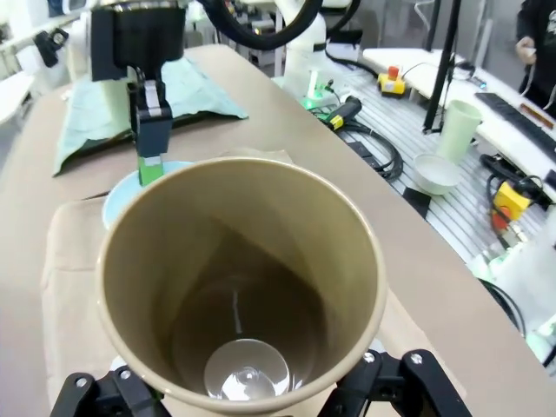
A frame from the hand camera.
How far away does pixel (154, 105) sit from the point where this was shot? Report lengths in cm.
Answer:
Its depth is about 22.7cm.
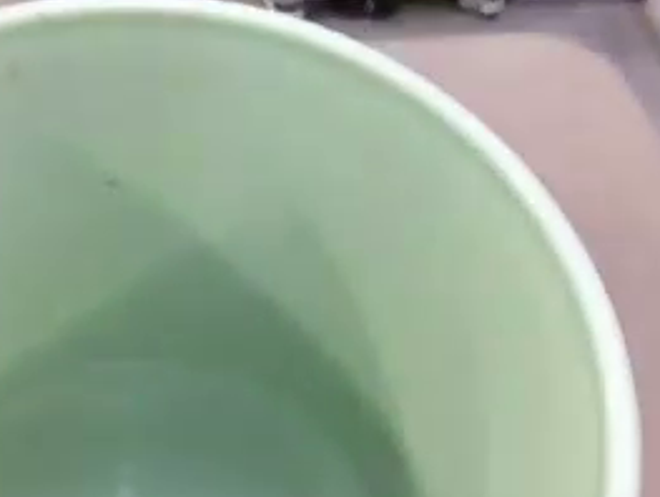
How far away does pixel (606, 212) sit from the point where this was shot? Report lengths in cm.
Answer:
Its depth is about 50.7cm.
